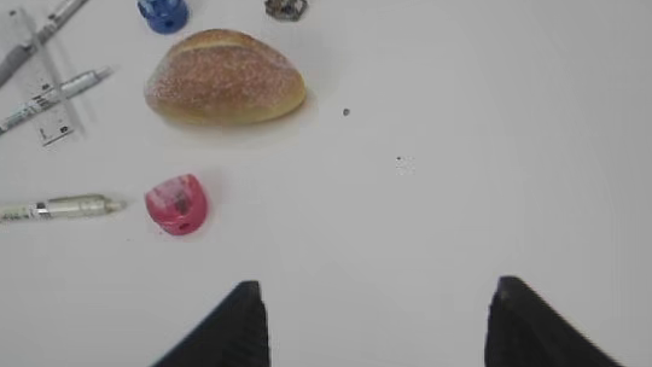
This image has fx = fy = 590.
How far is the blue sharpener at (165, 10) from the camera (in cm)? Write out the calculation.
True span ≈ 3.3 cm
Edge pixels: (148, 19), (184, 2)
Span in pixels = √((184 − 148)² + (19 − 2)²) = 40 px
Depth = focal length × true span ÷ span in pixels = 590 × 3.3 ÷ 40 = 48.7 cm
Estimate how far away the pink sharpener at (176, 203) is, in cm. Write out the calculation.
True span ≈ 4.0 cm
Edge pixels: (166, 181), (191, 232)
Span in pixels = √((191 − 166)² + (232 − 181)²) = 57 px
Depth = focal length × true span ÷ span in pixels = 590 × 4.0 ÷ 57 = 41.4 cm
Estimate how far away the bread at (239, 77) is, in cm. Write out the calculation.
True span ≈ 10.4 cm
Edge pixels: (152, 77), (301, 77)
Span in pixels = 301 − 152 = 149 px
Depth = focal length × true span ÷ span in pixels = 590 × 10.4 ÷ 149 = 41.2 cm
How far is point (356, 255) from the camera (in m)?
0.395
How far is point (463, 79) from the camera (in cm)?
45.6
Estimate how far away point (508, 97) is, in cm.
44.4
